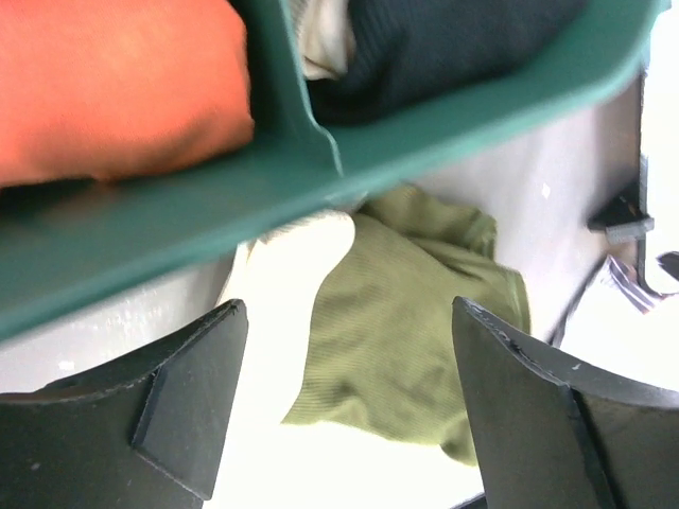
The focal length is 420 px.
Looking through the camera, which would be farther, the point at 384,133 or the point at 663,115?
the point at 663,115

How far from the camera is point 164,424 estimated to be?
0.085m

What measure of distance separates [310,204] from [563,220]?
261 millimetres

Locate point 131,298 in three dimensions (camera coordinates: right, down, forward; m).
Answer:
(-0.087, 0.018, 0.168)

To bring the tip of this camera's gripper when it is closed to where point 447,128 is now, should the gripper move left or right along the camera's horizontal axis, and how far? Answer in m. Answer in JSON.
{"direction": "right", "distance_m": 0.026}

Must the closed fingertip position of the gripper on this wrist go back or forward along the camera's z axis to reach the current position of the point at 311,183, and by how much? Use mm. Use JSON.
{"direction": "back", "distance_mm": 52}

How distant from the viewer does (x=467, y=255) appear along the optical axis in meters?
0.230

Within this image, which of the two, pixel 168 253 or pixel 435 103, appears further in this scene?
pixel 435 103

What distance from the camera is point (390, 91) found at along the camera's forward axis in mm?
120

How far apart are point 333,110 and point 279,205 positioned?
0.047 m

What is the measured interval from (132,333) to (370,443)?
0.600ft

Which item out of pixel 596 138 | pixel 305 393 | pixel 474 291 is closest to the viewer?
pixel 305 393

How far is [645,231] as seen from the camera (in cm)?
29.3

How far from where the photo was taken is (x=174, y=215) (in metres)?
0.093

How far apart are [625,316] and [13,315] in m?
0.463

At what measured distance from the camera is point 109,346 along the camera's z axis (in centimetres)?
17.1

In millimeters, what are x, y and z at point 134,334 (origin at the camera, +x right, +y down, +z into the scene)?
(-89, 34, 174)

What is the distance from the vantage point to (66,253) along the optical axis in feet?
0.286

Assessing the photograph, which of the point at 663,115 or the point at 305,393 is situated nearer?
the point at 305,393

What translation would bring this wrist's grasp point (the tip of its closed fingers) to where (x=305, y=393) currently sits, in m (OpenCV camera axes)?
(-0.022, 0.052, 0.064)

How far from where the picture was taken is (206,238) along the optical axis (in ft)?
0.281

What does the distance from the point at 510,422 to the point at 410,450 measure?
245mm

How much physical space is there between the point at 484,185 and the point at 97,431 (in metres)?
0.226

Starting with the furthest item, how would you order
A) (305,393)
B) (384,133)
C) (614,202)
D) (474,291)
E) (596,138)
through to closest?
(614,202) > (596,138) > (474,291) > (305,393) > (384,133)

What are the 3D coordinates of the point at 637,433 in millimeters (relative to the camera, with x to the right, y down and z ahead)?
(37, 23, 52)

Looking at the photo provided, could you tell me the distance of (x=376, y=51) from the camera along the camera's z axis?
0.379 ft

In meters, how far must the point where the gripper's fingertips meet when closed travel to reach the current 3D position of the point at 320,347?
0.070
